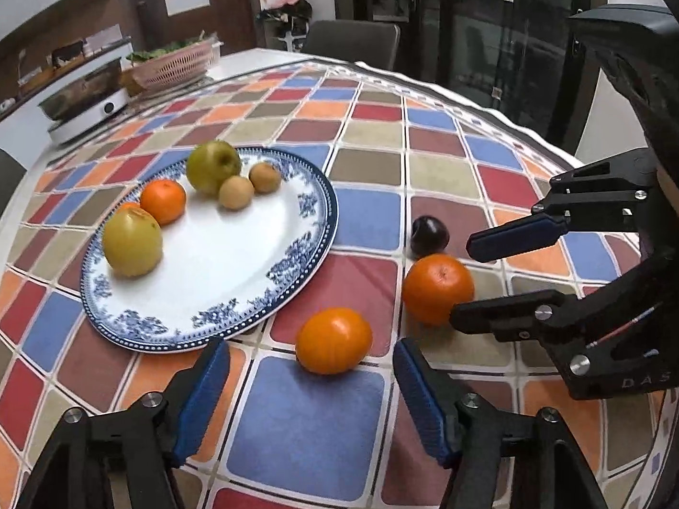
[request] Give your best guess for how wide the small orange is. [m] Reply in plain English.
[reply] About 0.037 metres across.
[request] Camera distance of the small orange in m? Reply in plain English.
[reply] I'd estimate 0.131 metres.
